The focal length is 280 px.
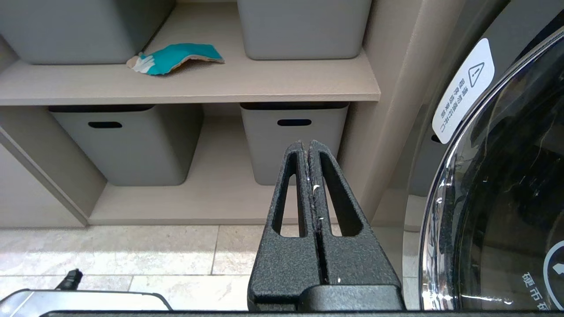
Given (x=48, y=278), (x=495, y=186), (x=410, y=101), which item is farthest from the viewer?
(x=48, y=278)

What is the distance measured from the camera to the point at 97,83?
0.528m

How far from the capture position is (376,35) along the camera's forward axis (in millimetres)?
510

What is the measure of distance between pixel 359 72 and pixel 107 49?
489mm

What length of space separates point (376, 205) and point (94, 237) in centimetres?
77.5

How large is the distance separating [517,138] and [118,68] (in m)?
0.638

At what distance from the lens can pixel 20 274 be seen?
0.742 meters

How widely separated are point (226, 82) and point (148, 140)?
31.9cm

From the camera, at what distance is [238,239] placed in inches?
31.29

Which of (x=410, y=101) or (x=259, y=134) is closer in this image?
(x=410, y=101)

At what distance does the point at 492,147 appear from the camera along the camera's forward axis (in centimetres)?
24.2

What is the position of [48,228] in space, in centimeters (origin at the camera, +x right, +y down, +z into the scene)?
(-68.2, 20.2, 81.6)

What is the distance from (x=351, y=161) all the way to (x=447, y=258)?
0.406 m

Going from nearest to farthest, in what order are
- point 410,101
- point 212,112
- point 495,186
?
point 495,186
point 410,101
point 212,112

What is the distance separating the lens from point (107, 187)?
0.869 metres

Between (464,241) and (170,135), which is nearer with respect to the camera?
(464,241)

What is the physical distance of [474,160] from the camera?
25.8cm

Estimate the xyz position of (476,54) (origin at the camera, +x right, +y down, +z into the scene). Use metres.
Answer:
(0.168, -0.091, 0.244)

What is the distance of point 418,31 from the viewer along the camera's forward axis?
0.361m

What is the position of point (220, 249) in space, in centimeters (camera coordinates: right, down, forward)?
(-17.3, 24.7, 77.6)

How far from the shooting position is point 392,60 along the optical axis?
1.426 ft

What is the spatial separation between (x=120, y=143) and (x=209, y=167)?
0.274m

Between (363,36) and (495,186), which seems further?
(363,36)
